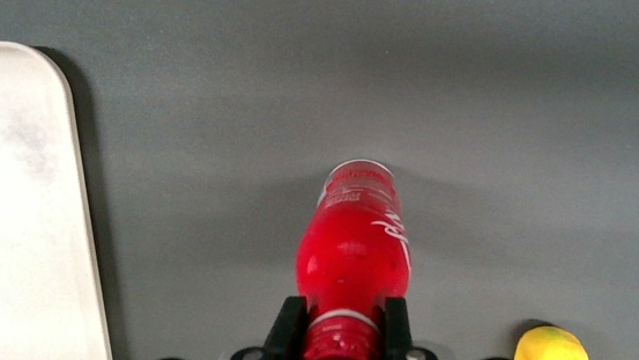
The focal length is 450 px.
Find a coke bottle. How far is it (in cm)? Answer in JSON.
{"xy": [351, 249], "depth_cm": 17.0}
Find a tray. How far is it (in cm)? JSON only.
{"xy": [39, 272], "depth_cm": 31.9}
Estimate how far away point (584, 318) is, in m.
0.319
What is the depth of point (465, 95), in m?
0.285
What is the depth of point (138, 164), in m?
0.301
